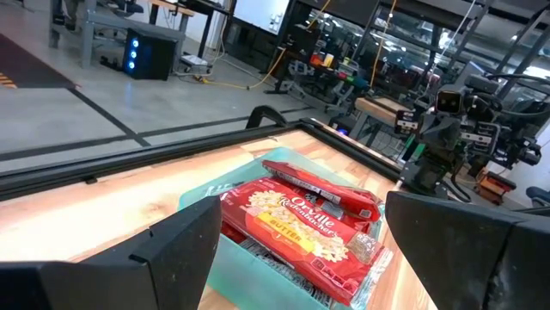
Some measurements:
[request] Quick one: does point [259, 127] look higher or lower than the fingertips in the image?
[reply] higher
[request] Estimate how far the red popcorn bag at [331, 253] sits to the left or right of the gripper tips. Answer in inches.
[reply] right: 1.5 in
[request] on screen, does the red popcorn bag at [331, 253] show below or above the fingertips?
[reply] below
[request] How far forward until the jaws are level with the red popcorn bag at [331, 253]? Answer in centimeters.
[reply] 11.1 cm
